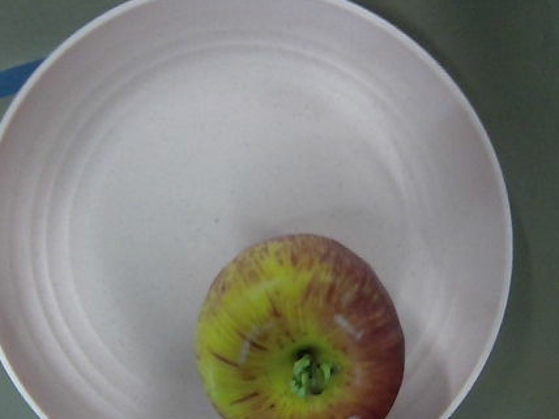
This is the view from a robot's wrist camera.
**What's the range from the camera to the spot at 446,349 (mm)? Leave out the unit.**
233

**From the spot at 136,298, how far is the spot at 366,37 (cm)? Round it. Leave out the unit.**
14

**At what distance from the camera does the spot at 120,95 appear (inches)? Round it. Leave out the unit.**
9

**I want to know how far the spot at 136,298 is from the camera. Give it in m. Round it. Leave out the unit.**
0.25

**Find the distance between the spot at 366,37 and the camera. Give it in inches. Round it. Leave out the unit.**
8

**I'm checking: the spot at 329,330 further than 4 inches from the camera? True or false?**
True.

